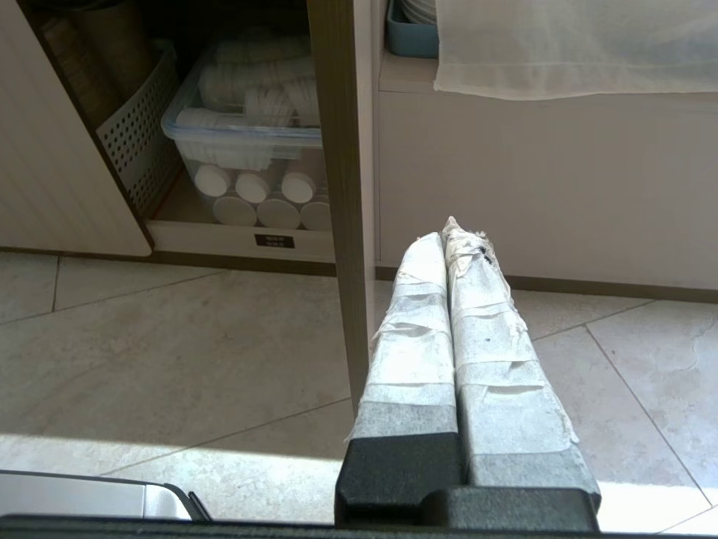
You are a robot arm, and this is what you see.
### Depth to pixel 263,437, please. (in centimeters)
Approximately 76.5 cm.

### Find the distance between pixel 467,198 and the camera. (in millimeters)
Approximately 771 mm.

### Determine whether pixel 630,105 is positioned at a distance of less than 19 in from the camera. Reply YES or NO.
NO.

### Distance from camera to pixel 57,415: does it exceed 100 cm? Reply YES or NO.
NO.

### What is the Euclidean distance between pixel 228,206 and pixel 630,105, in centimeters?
Approximately 68.1 cm.

